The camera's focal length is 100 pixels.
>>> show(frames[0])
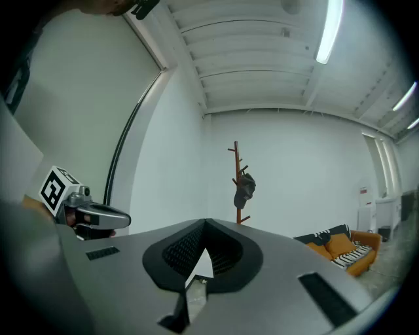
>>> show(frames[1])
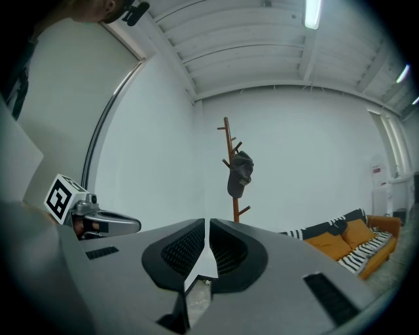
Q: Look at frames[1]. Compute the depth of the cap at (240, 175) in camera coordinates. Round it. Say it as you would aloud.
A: fifty-one centimetres
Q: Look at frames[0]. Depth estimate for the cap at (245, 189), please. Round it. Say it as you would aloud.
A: sixty-five centimetres
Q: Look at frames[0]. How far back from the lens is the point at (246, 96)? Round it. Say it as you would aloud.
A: one hundred thirty-eight centimetres
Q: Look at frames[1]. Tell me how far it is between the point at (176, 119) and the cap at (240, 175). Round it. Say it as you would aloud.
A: ninety-one centimetres
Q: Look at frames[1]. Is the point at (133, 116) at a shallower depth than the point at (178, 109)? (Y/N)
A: Y
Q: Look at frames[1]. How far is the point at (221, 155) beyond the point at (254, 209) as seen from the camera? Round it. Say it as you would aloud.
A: twenty-five centimetres
